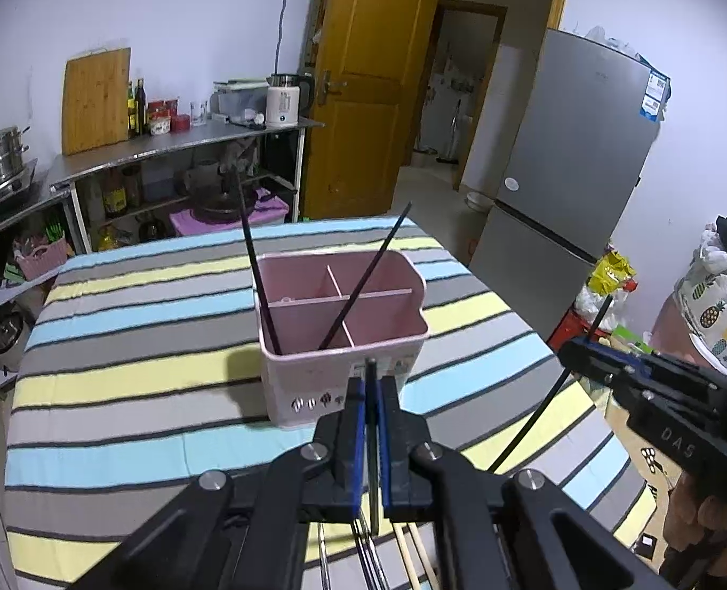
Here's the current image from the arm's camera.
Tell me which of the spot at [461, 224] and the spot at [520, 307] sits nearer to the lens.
Of the spot at [461, 224] and the spot at [520, 307], nearest the camera position is the spot at [520, 307].
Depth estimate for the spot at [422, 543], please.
Seen from the camera, the spot at [422, 543] lies at a depth of 0.7 feet.
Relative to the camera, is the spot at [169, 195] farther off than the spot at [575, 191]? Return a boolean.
true
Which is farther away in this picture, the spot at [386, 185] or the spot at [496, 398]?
Comparing the spot at [496, 398] and the spot at [386, 185], the more distant object is the spot at [386, 185].
